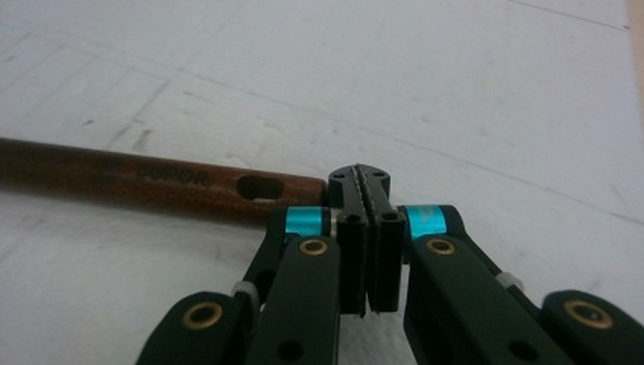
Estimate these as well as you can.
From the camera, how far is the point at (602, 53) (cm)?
16.5 cm or so.
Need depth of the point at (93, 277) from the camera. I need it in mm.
Maybe 99 mm.
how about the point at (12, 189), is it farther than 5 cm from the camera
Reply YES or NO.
YES
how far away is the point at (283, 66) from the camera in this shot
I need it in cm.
It's 15.1 cm away.
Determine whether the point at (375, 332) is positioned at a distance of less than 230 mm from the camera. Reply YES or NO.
YES
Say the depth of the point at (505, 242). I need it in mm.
Looks like 110 mm.
